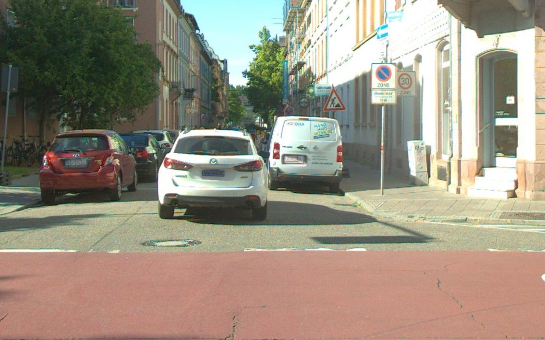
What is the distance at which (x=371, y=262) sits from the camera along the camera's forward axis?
834cm

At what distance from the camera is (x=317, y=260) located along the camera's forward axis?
847 cm

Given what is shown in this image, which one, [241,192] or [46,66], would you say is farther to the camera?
[46,66]

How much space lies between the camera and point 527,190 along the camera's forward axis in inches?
631

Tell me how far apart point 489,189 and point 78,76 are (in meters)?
17.5

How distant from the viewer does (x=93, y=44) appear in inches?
1158

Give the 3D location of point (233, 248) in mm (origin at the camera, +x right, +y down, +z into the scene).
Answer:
(-474, 915, 9592)

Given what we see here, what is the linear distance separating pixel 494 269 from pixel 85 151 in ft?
35.4

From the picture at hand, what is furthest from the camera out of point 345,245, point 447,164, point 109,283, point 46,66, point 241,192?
point 46,66

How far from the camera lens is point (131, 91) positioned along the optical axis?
31220 mm

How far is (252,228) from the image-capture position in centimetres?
1185

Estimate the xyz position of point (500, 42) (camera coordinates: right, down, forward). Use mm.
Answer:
(4926, -2621, 16548)

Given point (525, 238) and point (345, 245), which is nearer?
point (345, 245)

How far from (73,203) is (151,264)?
864 centimetres

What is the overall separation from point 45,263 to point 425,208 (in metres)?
8.79

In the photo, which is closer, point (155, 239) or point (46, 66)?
point (155, 239)

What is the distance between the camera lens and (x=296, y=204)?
16.3 metres

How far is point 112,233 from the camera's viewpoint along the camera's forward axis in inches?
437

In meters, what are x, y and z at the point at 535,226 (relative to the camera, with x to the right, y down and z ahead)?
(4.18, 0.85, 12.31)

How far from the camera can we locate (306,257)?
8714 millimetres

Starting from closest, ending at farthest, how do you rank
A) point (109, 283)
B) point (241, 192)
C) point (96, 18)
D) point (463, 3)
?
point (109, 283), point (241, 192), point (463, 3), point (96, 18)

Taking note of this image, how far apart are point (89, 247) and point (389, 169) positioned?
17.5m

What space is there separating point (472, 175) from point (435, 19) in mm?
4374
